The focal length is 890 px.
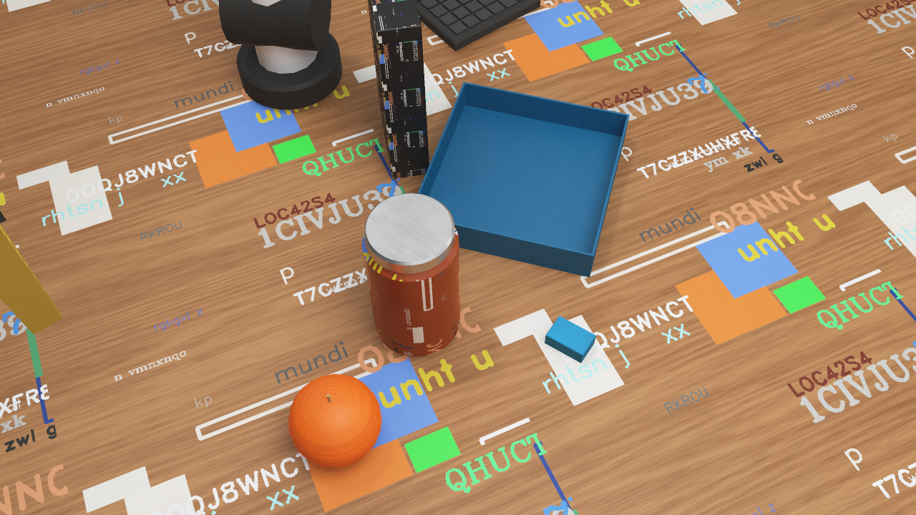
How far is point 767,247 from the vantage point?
87.8cm

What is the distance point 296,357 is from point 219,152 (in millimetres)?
274

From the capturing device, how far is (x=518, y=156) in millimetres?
947

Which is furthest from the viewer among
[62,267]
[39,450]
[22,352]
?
[62,267]

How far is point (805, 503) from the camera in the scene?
0.728 metres

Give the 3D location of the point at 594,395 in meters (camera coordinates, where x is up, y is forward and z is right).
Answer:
(-0.121, 0.787, 0.120)

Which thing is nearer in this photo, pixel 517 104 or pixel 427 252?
pixel 427 252

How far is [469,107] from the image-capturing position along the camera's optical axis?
0.990m

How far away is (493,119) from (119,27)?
0.476 metres

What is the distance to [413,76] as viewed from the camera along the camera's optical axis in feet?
2.700

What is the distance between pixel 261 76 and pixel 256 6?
92 millimetres

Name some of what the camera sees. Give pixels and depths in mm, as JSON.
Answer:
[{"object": "block", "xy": [569, 339], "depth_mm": 802}, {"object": "jar", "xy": [413, 273], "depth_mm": 706}]

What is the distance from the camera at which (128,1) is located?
43.56 inches

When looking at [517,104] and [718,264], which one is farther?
[517,104]

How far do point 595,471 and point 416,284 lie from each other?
0.719ft

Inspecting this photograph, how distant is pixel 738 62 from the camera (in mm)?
1031

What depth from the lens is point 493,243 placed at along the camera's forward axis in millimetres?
861

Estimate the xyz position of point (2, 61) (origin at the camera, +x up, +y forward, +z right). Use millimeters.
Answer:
(230, 1047, -533)
